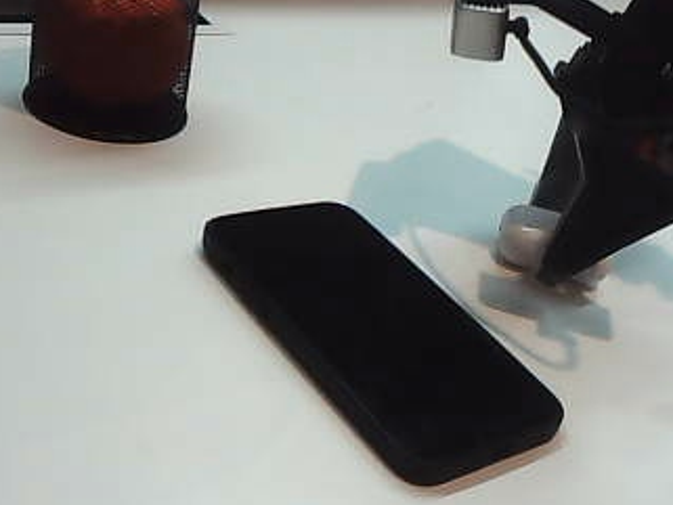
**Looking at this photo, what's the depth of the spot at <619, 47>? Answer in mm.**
405

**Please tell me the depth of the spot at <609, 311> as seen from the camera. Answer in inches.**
17

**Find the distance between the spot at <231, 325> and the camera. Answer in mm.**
370

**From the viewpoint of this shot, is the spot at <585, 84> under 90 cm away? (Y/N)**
Y

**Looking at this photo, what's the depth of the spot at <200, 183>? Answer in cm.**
46

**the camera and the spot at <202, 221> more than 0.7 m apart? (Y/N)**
N

